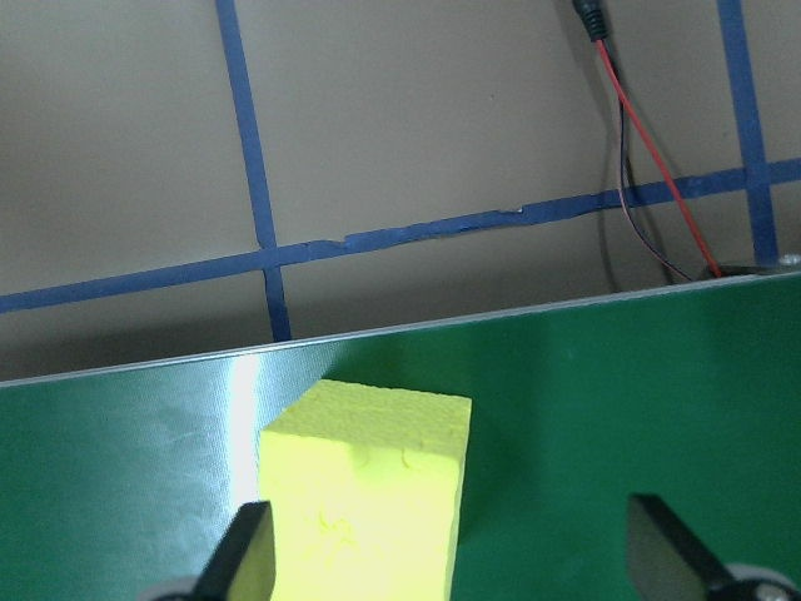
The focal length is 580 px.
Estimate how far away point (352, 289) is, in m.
0.297
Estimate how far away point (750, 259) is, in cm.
26.6
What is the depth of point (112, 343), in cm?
32.0
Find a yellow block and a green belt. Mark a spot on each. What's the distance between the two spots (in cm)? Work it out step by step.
Yellow block: pixel (364, 495), depth ~ 18.0 cm
Green belt: pixel (626, 415), depth ~ 21.3 cm
Gap in the image plane ~ 9.6 cm
Depth gap = 21.3 - 18.0 = 3.3 cm
Straight-line distance = sqrt(gap in the image plane**2 + depth gap**2) = sqrt(9.6**2 + 3.3**2) = 10.2 cm
